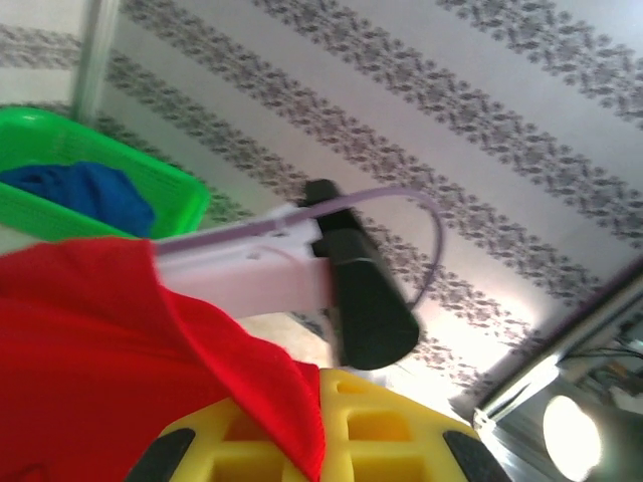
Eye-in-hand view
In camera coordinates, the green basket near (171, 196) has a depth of 80 centimeters.
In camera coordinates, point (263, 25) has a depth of 65 centimeters.
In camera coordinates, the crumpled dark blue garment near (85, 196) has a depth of 64 centimeters.
